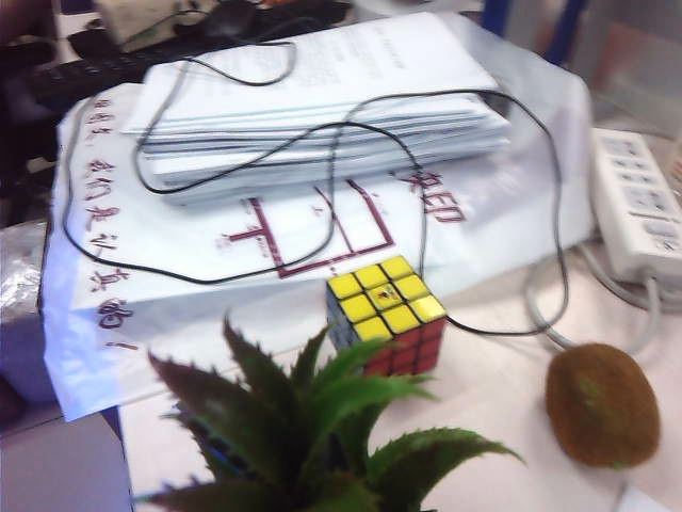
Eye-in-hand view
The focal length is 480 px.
(1) Compared with the right side of the image, does the left side show more or less of the brown kiwi?
Solution: less
(2) Of the brown kiwi and the power strip, is the power strip the one that isn't nearer the camera?
Solution: yes
(3) The power strip would fall on which page of a book spread, right or left, if the image is printed mirrored?
Solution: left
